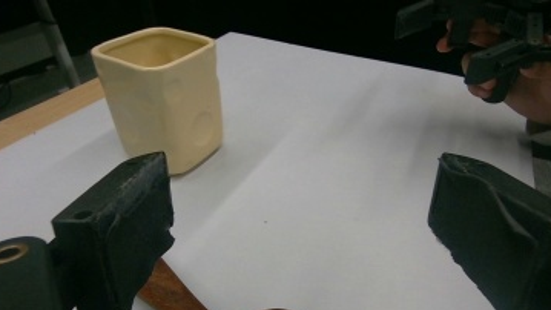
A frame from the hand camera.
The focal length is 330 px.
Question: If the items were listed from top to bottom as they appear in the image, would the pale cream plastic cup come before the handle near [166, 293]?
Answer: Yes.

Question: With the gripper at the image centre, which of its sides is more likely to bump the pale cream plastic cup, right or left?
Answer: Left.

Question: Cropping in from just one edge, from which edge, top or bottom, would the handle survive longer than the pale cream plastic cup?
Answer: Top.

